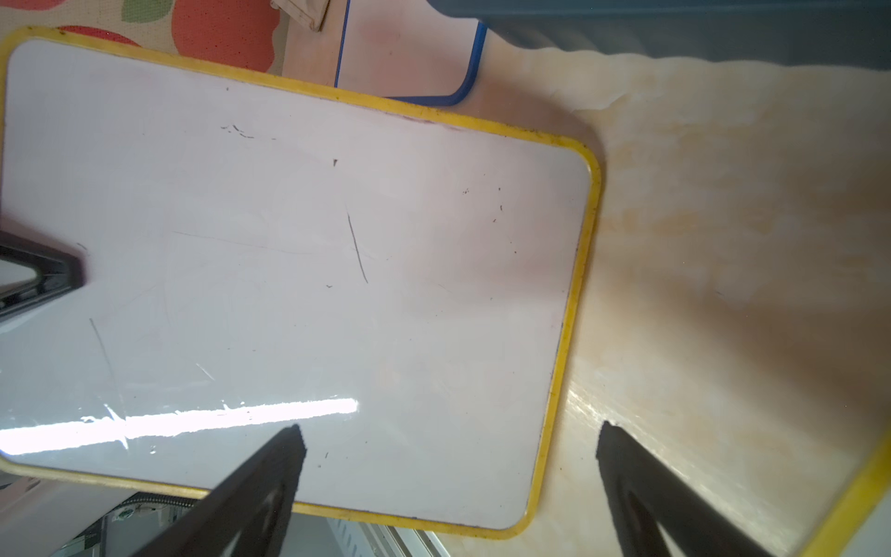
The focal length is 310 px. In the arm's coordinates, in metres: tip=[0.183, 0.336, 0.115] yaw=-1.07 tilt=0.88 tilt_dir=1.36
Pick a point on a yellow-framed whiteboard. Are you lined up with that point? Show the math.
Yellow-framed whiteboard: at (290, 264)
Where the gripper would land if lowered vertically: (574, 383)
Offset right in the image ≈ -0.101 m
Offset up in the image ≈ 0.059 m
Image right, in the arm's axes = (cos(yaw), sin(yaw)) = (cos(-1.07), sin(-1.07)) = (0.480, -0.877)
Image up, in the arm's axes = (-sin(yaw), cos(yaw)) = (0.877, 0.480)
Move = offset right × image right + offset up × image up = -0.101 × (0.480, -0.877) + 0.059 × (0.877, 0.480) = (0.003, 0.117) m
New position = tip + move = (0.183, 0.336) + (0.003, 0.117) = (0.186, 0.453) m
Distance to move = √(0.003² + 0.117²) = 0.117 m
Lined up (within 0.02 m)? 0.117 ≥ 0.02, so no
